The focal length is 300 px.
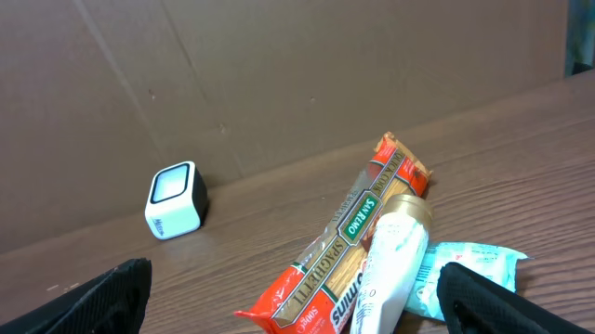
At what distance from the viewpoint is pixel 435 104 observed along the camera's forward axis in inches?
23.23

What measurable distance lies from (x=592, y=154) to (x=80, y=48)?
0.81 meters

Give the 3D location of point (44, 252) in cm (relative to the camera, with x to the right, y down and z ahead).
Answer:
(-55.7, 19.4, 66.3)

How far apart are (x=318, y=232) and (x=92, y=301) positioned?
0.35 metres

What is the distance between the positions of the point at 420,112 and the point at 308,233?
0.36m

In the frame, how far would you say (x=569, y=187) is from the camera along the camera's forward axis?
0.33 metres

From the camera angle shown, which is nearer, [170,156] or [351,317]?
[351,317]

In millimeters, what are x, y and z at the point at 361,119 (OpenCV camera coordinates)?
(133, -93, 604)

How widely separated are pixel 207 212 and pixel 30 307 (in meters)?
0.31

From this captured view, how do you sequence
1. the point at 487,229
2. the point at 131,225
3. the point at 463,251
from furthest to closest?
the point at 131,225 > the point at 487,229 > the point at 463,251

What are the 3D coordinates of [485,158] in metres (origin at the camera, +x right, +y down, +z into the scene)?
(0.272, -0.011, 0.427)

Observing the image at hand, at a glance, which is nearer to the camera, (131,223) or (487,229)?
(487,229)

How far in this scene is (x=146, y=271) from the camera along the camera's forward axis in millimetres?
95

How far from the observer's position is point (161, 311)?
37.2cm

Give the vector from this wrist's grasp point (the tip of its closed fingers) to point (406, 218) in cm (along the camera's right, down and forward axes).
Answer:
(10.1, 1.3, 17.7)

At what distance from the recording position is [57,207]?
70.4cm

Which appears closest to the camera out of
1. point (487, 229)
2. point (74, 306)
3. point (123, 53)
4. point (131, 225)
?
point (74, 306)

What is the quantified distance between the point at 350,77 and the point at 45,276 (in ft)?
2.24

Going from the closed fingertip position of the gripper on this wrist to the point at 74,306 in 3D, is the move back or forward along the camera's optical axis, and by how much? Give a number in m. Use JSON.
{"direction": "back", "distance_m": 0.030}

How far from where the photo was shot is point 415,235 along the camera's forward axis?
0.863ft

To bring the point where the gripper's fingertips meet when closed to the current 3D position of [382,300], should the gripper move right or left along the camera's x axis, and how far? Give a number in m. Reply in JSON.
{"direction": "right", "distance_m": 0.066}

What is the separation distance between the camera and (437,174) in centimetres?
43.1

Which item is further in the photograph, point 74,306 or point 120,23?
point 120,23

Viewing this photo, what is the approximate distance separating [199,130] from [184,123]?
3.2cm

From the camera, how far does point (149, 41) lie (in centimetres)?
54.7

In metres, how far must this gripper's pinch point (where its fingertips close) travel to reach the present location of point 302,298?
0.17

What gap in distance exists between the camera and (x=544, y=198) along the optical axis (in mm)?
326
